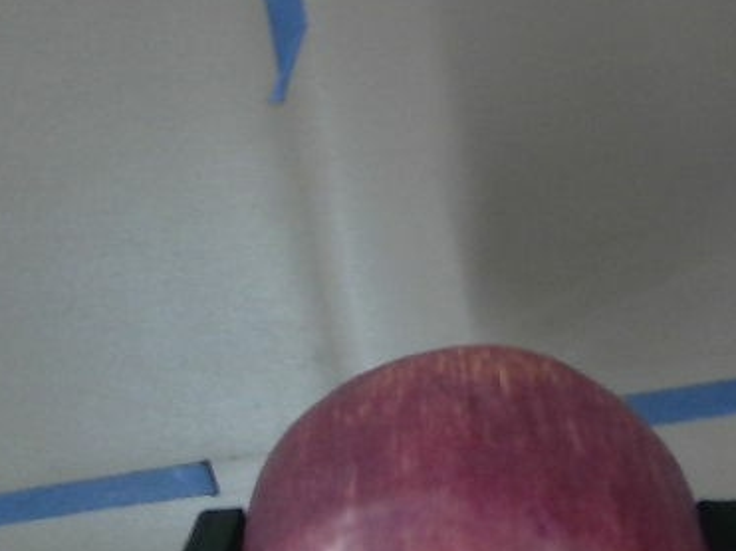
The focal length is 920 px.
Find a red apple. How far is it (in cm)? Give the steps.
Position in the image: (471, 520)
Opposite edges: (248, 517), (695, 517)
Span in the image = 695 - 248 = 447 px
Physical span ≈ 7.2 cm
Distance from the camera = focal length * physical span / span in the image = 920 * 7.2 / 447 = 14.8 cm
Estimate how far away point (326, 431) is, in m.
0.157
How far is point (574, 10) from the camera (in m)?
0.234
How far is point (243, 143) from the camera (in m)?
0.248
